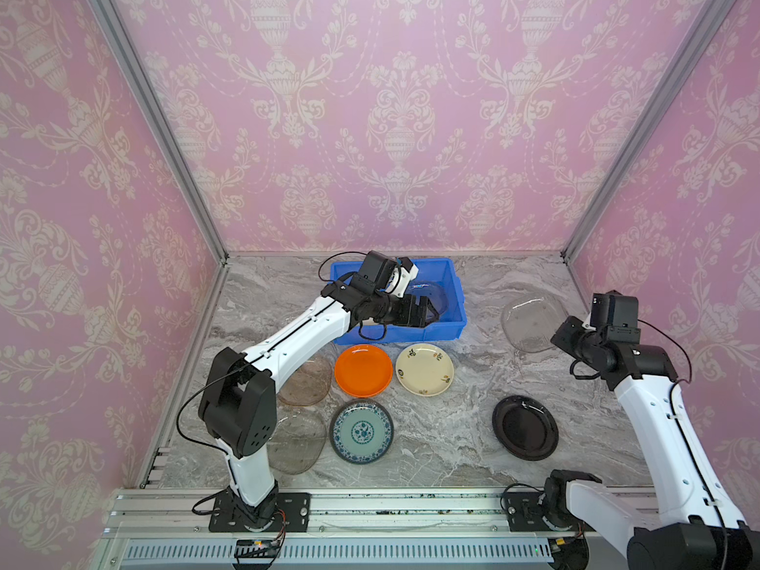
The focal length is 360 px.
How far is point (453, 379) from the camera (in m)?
0.929
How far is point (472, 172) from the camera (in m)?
1.031
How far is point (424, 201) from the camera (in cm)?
110.9
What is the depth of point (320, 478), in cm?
80.1
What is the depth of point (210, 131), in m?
0.944
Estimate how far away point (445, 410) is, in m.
0.896
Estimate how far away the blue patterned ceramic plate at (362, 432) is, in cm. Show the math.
Edge pixels: (329, 432), (394, 432)
True span ~ 15.2 cm
Apparent span = 394 - 329 = 65 px
Depth = focal length * true span / apparent span = 360 * 15.2 / 65 = 84.2 cm
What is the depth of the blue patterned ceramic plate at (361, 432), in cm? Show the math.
Edge pixels: (361, 399), (361, 464)
True span ~ 14.7 cm
Apparent span = 464 - 399 = 65 px
Depth = focal length * true span / apparent span = 360 * 14.7 / 65 = 81.4 cm
